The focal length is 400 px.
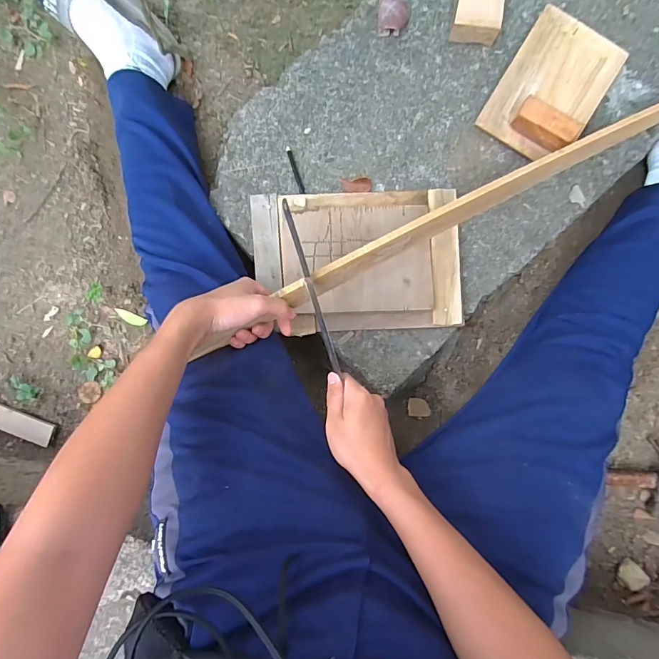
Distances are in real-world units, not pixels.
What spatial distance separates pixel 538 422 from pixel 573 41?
2.008 ft

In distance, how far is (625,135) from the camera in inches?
25.02

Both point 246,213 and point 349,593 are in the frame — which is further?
point 246,213

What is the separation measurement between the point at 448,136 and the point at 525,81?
0.459 ft

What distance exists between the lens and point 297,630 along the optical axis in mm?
319

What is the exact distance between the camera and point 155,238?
0.578m

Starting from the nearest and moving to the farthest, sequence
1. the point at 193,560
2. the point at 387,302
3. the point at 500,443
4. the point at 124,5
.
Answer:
the point at 193,560, the point at 500,443, the point at 387,302, the point at 124,5

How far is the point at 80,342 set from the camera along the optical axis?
688 mm

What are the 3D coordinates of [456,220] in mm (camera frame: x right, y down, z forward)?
(172, -145, 567)

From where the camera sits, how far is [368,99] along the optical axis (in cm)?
67.4

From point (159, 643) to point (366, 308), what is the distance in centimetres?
45.7

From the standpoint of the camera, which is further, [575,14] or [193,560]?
[575,14]

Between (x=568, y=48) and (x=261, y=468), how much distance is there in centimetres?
78.0

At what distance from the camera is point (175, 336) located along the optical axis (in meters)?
0.400

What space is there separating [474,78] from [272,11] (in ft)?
1.302

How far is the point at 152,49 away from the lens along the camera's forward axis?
26.87 inches

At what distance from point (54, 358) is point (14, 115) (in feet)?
1.409

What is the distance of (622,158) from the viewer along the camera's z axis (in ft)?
2.235

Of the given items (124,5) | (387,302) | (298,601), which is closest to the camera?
(298,601)

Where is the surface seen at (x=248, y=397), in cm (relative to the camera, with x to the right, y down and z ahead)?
(-9.7, 8.3, 47.6)

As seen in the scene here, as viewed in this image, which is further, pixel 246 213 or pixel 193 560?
pixel 246 213

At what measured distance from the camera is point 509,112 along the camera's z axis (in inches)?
25.95

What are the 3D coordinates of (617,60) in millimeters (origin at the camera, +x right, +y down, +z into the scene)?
(453, -420, 680)
